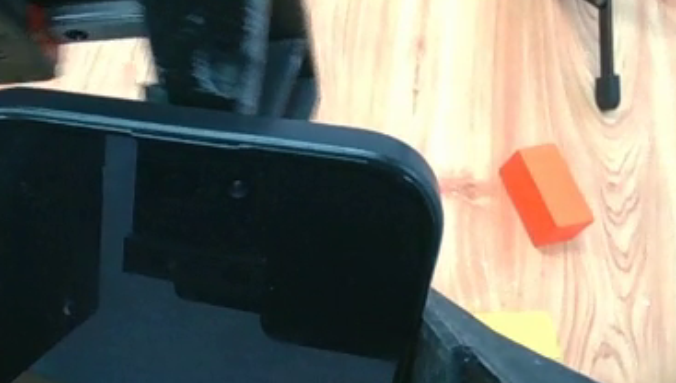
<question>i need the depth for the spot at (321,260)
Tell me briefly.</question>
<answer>Around 11.3cm.</answer>
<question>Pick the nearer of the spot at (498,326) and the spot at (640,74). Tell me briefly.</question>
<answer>The spot at (498,326) sits closer.</answer>
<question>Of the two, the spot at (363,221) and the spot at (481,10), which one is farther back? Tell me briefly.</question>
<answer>The spot at (481,10) is the more distant one.</answer>
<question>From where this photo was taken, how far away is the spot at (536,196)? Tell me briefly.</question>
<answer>45.2cm from the camera.</answer>
